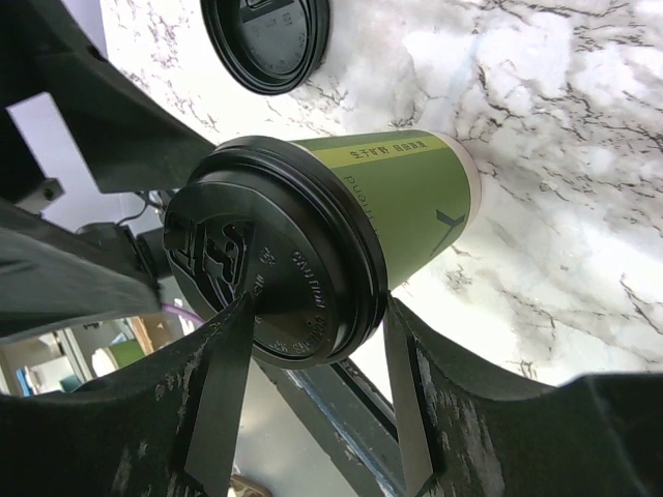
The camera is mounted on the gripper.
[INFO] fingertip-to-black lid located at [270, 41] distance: 196 millimetres
